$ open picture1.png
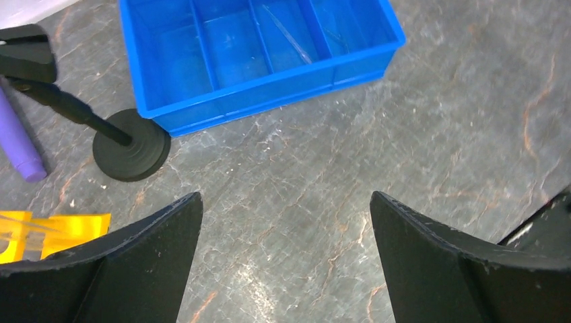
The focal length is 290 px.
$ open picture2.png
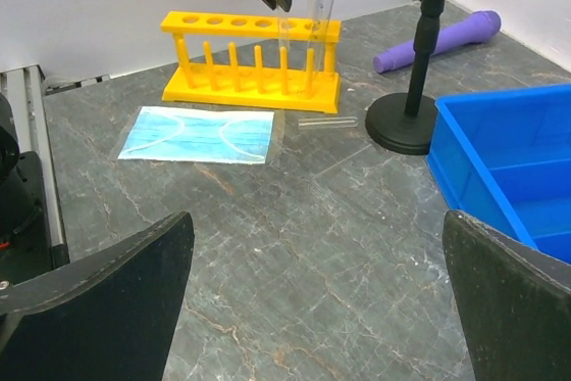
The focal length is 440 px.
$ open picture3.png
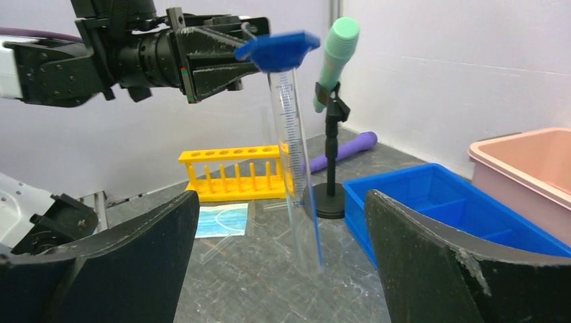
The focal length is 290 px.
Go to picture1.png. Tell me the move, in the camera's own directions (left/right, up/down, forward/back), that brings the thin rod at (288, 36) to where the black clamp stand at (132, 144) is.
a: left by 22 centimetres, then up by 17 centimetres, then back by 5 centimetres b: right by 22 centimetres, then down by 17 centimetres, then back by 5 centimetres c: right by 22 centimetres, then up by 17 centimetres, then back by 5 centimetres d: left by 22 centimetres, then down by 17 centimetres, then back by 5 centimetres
d

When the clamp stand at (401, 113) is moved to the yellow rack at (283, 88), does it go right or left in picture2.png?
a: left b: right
a

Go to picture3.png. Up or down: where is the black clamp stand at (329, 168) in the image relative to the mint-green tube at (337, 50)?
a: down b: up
a

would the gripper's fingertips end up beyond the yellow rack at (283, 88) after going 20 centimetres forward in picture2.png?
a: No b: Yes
a

